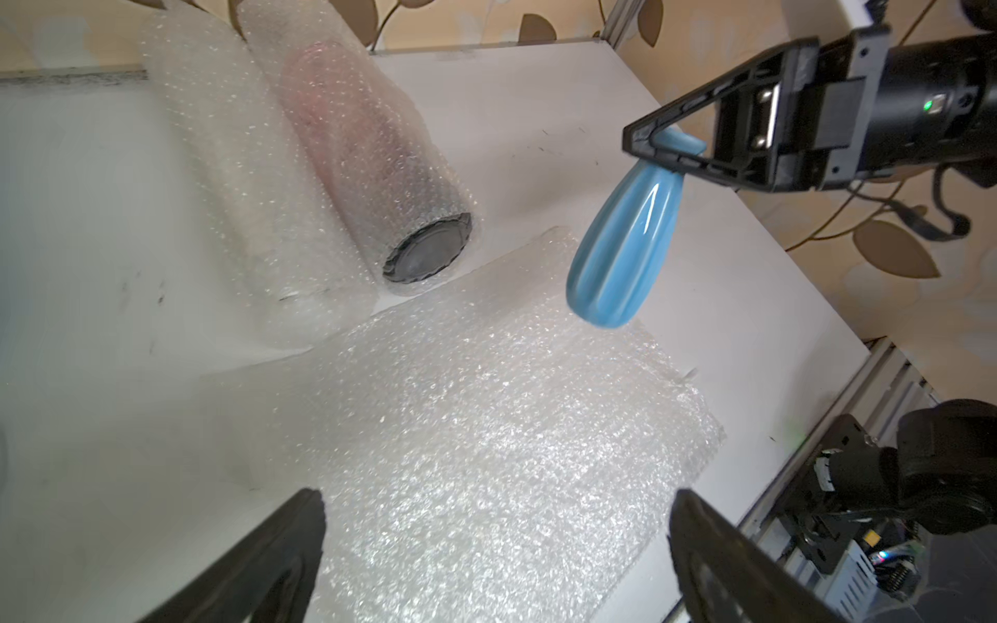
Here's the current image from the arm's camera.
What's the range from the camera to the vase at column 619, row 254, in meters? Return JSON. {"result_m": 0.233}
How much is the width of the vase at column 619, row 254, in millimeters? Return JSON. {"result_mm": 55}
